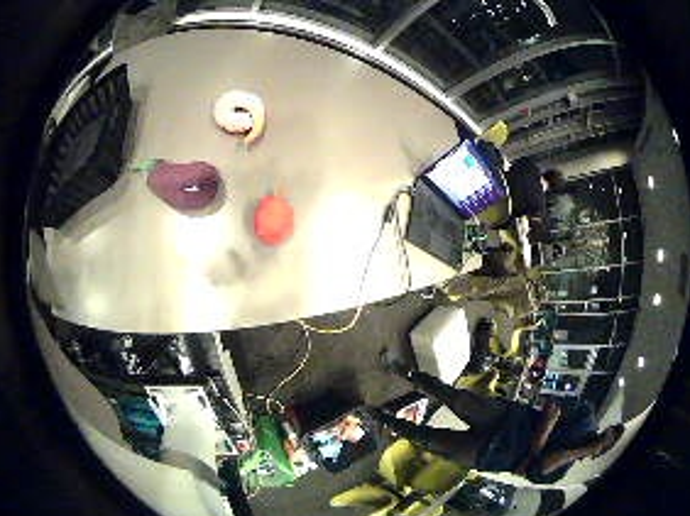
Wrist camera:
Find the true width of the red toy near column 272, row 218. (in cm) Answer in JSON.
Answer: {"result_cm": 6.8}
I'm trying to figure out if the monitor near column 463, row 177 or the white table near column 336, row 147 is closer to the camera. Which? Answer in JSON.
Answer: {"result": "white table"}
